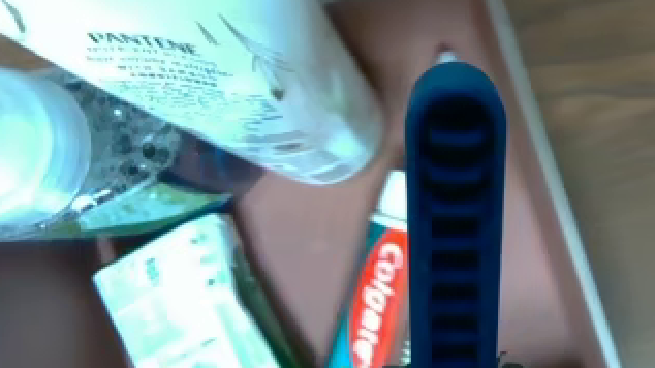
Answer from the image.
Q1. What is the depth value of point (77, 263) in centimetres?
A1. 29.8 centimetres.

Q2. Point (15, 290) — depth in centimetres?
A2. 25.4 centimetres.

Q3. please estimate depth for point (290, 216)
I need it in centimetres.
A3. 29.6 centimetres.

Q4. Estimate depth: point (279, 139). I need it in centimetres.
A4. 17.6 centimetres.

